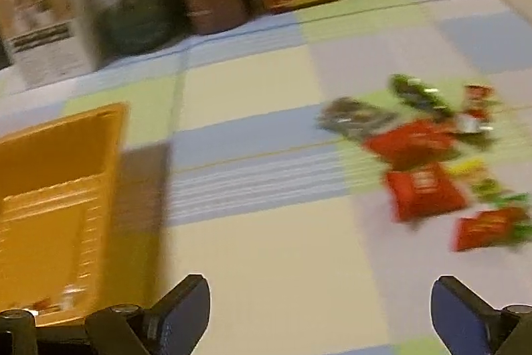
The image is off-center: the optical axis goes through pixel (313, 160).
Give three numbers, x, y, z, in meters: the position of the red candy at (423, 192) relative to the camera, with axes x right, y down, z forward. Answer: (0.081, 0.019, 0.371)
